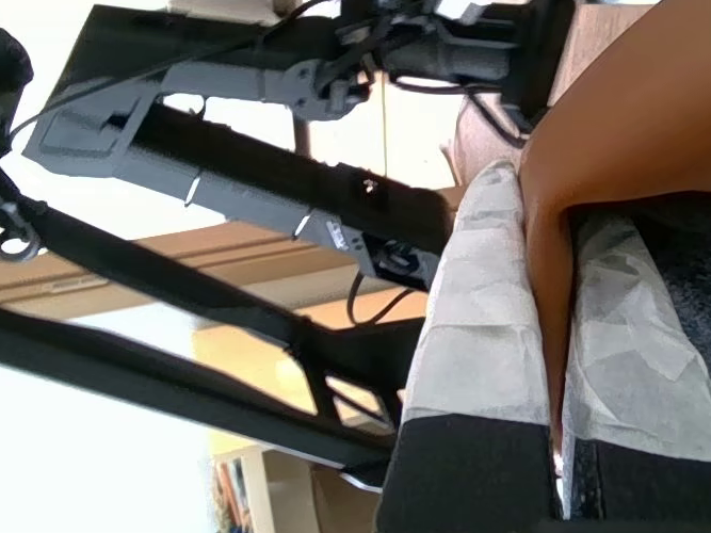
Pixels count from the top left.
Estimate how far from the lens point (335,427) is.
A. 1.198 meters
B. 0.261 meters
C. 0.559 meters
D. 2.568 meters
B. 0.261 meters

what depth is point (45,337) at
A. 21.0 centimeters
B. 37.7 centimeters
A. 21.0 centimeters

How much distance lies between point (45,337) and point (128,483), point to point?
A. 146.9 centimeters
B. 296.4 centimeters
A. 146.9 centimeters

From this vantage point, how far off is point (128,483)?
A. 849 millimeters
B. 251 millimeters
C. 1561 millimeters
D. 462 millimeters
C. 1561 millimeters

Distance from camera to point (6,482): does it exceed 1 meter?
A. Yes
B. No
A. Yes

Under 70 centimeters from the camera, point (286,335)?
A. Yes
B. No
A. Yes

